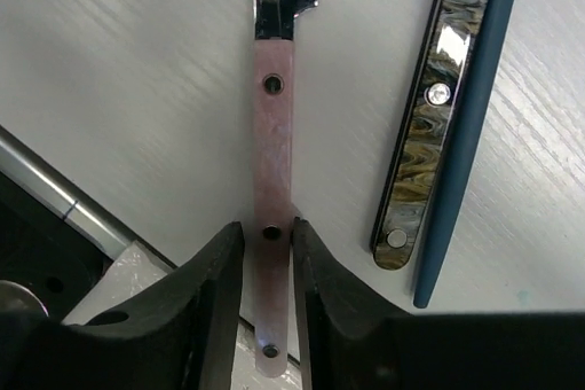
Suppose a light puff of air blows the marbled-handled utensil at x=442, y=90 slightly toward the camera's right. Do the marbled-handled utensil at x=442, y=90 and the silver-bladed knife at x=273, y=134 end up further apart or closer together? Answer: further apart
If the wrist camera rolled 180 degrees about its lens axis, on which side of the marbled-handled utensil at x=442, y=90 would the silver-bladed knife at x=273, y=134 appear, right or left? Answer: right
